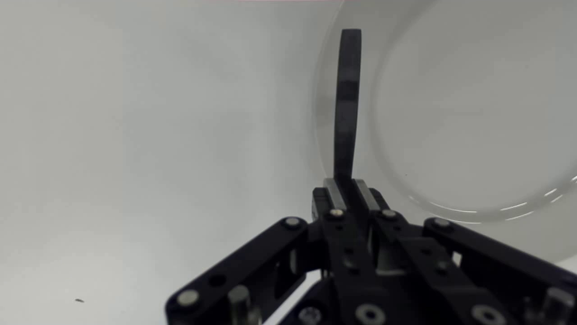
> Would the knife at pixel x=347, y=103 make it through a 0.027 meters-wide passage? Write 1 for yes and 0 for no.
1
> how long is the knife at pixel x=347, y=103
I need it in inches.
around 3 inches
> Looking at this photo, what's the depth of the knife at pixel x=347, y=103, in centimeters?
around 16 centimeters
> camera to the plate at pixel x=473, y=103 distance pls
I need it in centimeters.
around 21 centimeters
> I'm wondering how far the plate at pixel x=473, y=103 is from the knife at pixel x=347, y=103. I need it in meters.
around 0.11 meters
